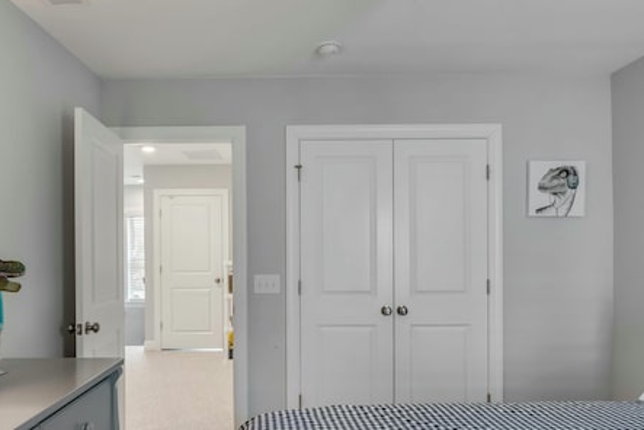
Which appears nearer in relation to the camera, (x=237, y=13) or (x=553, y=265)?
(x=237, y=13)

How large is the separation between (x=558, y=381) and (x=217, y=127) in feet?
8.82

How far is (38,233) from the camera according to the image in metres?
2.29

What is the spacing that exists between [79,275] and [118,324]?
2.00 ft

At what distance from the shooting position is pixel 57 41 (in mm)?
2536

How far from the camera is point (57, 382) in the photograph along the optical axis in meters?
1.50

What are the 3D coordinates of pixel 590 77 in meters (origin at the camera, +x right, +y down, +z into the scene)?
(1.66, -0.84, 3.29)

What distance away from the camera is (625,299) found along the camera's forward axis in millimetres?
3102

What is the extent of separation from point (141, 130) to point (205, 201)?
3.12 meters

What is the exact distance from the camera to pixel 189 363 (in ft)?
17.4

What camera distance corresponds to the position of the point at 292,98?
320 centimetres

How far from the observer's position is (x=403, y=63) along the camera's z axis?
304cm

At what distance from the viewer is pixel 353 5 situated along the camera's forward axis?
231 cm

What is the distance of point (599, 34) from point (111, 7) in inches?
94.1

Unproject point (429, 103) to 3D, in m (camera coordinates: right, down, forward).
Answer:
(0.66, -0.69, 3.24)

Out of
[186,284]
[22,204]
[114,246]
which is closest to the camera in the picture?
[22,204]

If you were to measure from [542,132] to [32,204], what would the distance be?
2.94 metres

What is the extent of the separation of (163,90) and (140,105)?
0.17 metres

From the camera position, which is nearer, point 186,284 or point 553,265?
point 553,265

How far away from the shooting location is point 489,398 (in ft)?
10.3

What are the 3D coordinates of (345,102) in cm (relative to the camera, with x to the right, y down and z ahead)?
(14, -70, 322)

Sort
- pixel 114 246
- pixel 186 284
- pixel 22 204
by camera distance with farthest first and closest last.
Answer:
pixel 186 284 → pixel 114 246 → pixel 22 204
